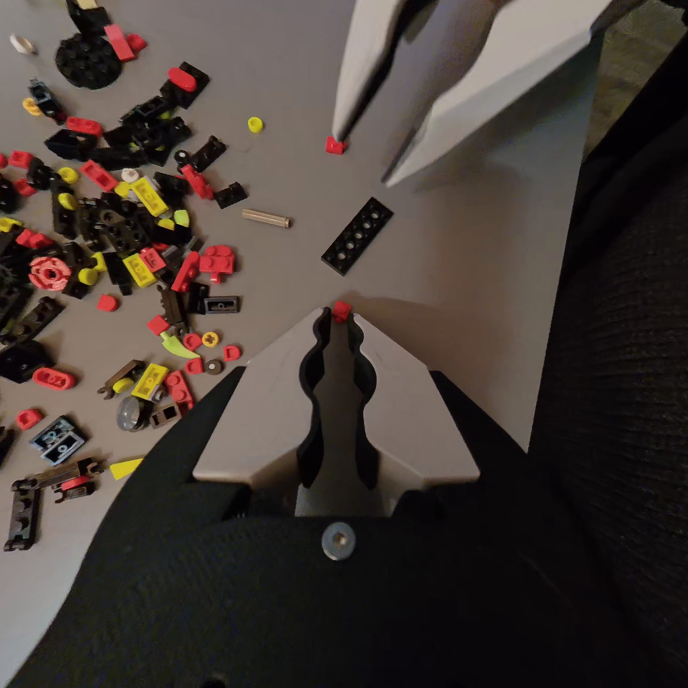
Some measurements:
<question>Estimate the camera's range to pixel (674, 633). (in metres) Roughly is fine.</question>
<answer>around 0.11 metres</answer>
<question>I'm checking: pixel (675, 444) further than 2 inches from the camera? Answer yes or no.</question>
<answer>yes</answer>
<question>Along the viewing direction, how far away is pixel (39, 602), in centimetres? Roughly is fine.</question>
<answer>around 12 centimetres</answer>
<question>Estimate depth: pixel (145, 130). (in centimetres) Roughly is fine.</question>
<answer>around 15 centimetres</answer>
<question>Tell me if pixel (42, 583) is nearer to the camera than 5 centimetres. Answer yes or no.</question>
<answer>no</answer>
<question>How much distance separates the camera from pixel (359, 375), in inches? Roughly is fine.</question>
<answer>around 4 inches</answer>
